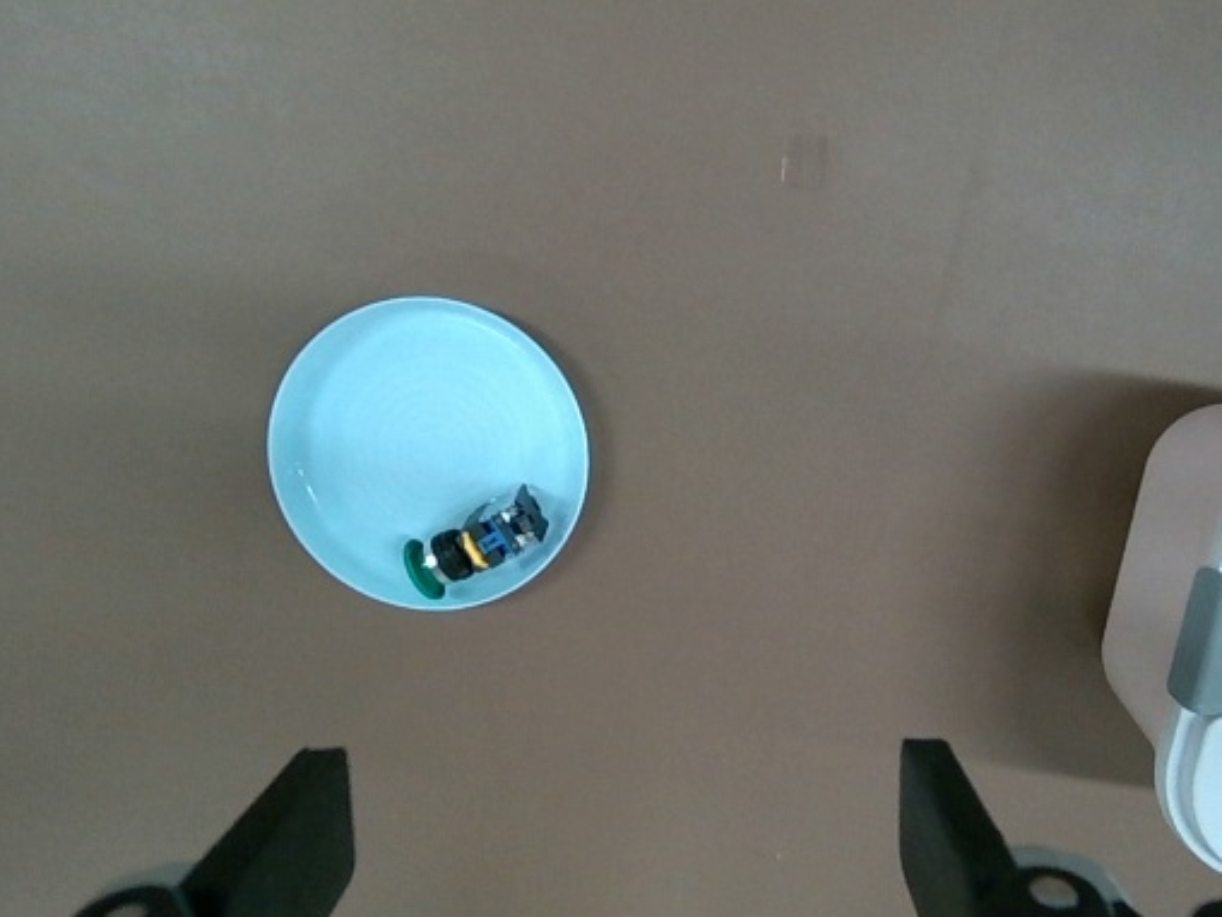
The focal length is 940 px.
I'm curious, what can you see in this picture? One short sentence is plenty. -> A light blue plate holding a small push-button-like part with a green disc at one end, a partly visible pale object with a grey piece at the right, and two dark gripper fingers, all over a brown surface.
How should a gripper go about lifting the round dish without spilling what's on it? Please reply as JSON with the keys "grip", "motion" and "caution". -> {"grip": "hold it by the rim, clear of the item resting on it", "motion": "lift slowly and keep it level", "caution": "the item sits near one edge, so the load may be off balance"}
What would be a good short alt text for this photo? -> Overhead view from a gripper of a small green-ended component on a light blue plate on a brown surface.
I'm curious how wide the blue plate at (381, 422) is. Roughly is fine. -> 19 centimeters
